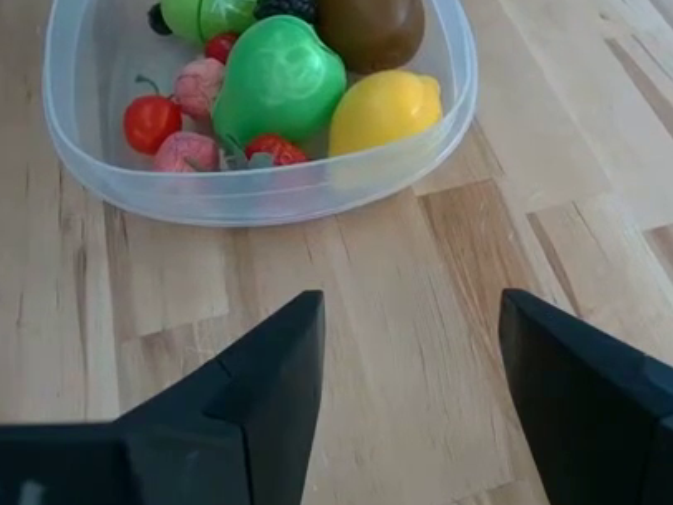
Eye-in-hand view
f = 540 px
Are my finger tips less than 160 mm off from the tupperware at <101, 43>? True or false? False
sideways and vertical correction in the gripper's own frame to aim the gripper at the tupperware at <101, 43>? Left 148 mm, up 45 mm
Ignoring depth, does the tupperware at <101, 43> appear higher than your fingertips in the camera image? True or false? True
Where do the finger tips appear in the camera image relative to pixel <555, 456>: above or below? Above
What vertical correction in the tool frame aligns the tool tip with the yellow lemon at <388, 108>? Up 24 mm
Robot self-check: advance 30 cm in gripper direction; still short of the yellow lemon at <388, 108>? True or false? False
